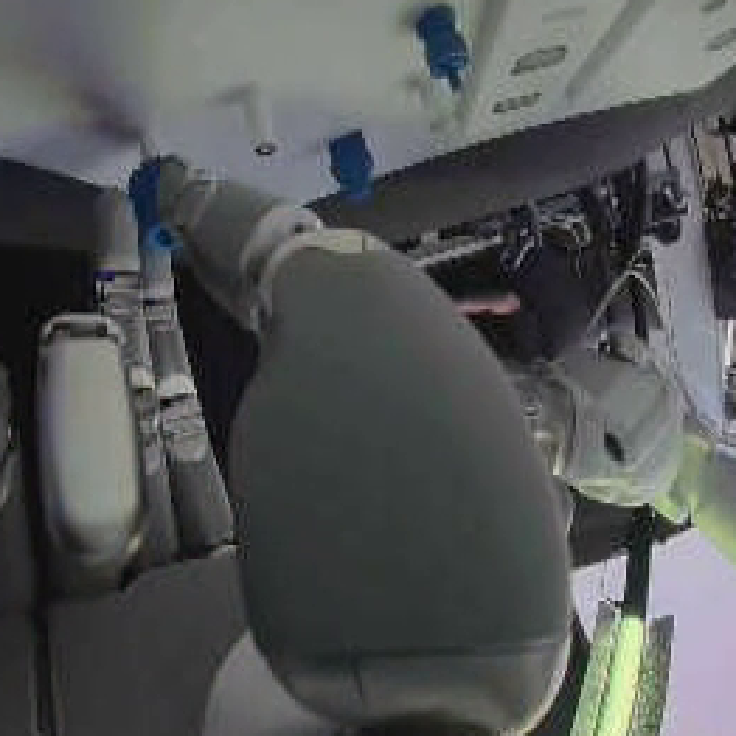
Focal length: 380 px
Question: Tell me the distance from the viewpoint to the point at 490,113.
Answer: About 0.192 m.

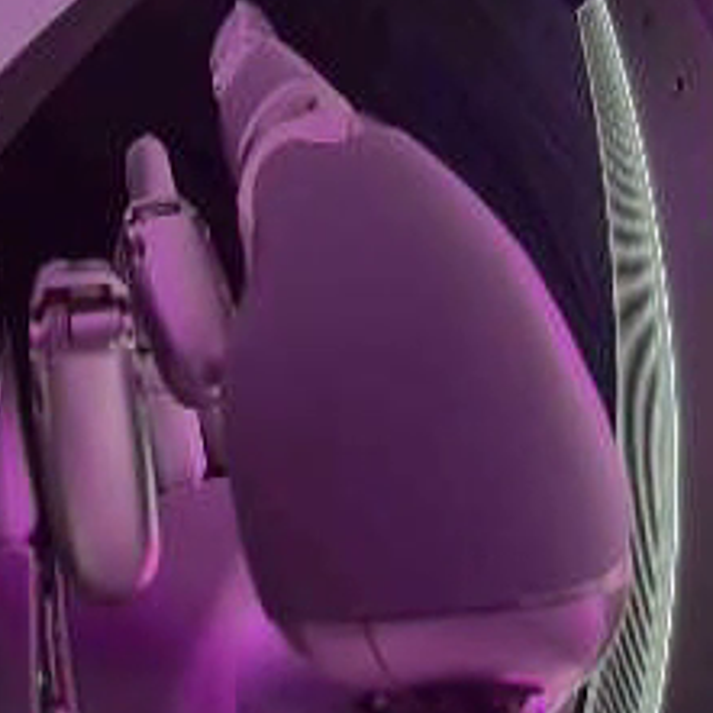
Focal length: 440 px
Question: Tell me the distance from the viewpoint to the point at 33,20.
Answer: About 0.186 m.

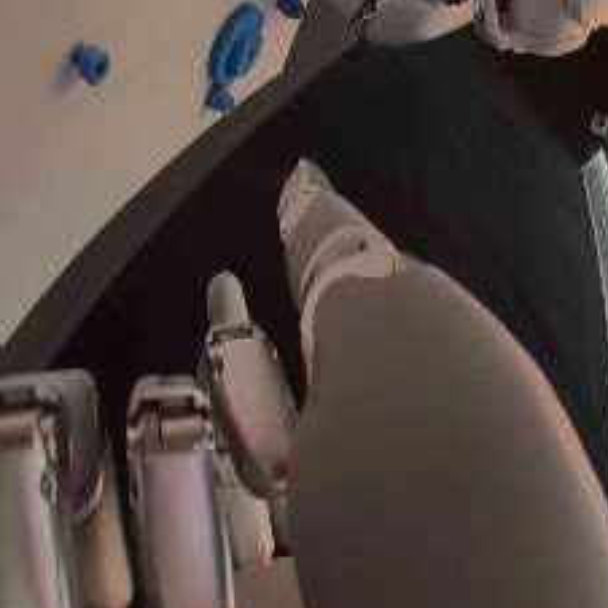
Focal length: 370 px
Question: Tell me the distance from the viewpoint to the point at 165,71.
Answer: About 0.227 m.

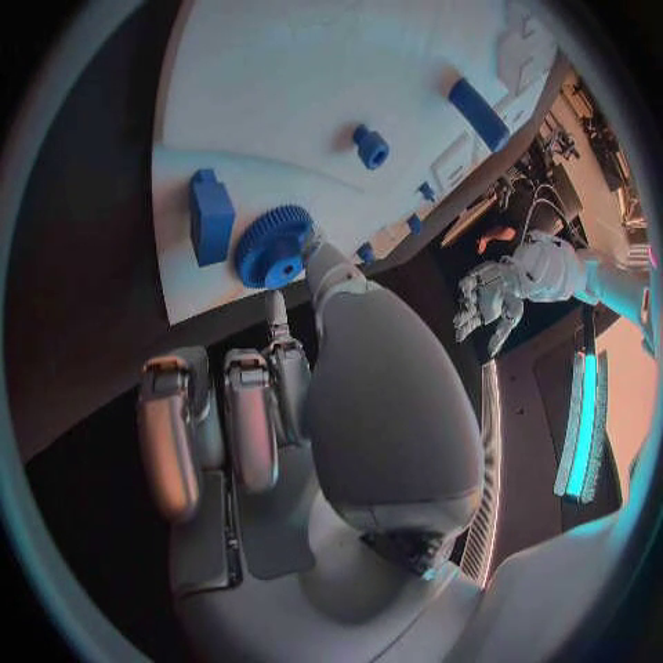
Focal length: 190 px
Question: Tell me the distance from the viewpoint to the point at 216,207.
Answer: About 0.056 m.

